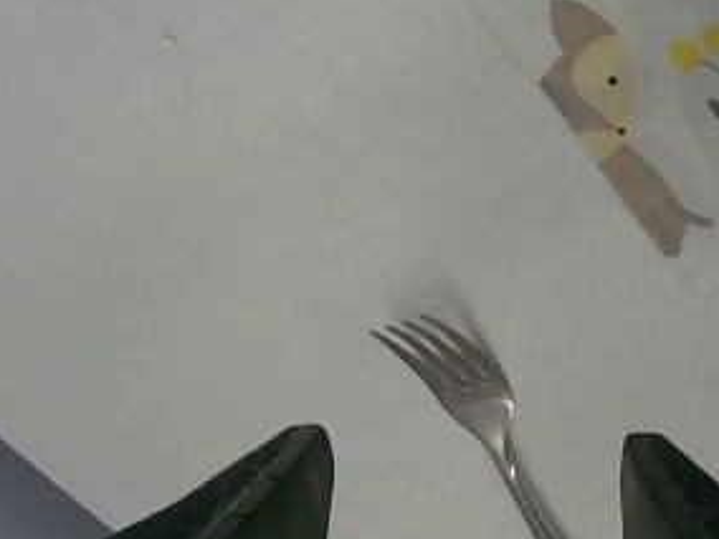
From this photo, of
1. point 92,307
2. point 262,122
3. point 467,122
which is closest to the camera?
point 467,122

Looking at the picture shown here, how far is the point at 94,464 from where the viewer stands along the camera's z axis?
41.2cm

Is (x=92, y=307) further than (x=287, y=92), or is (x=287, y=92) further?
(x=92, y=307)

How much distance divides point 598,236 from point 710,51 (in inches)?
2.50

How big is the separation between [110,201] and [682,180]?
183mm

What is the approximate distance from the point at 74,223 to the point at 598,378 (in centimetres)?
18.1

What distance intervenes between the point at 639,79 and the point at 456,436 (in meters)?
0.144

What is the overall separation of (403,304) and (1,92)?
14.1 centimetres

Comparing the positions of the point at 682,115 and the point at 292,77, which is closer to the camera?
the point at 682,115

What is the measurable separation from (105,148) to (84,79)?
0.022 m

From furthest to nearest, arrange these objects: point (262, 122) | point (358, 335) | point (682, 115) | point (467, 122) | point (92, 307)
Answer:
1. point (92, 307)
2. point (358, 335)
3. point (262, 122)
4. point (467, 122)
5. point (682, 115)

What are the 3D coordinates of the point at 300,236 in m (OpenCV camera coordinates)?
(-0.018, -0.010, 0.323)

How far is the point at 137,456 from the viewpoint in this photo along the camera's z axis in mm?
401

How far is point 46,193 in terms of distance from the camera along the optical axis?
345 mm

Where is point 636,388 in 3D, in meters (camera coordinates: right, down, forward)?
(0.090, 0.039, 0.311)

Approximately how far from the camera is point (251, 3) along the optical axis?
287 millimetres

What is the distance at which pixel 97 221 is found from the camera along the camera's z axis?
1.131ft

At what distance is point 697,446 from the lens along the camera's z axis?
31.5cm

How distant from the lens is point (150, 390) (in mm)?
380

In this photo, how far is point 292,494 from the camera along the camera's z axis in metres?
0.133

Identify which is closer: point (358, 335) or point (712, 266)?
point (712, 266)

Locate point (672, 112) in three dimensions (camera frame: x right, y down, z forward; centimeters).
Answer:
(8.5, -4.3, 26.2)

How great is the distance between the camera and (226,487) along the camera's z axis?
0.118 m
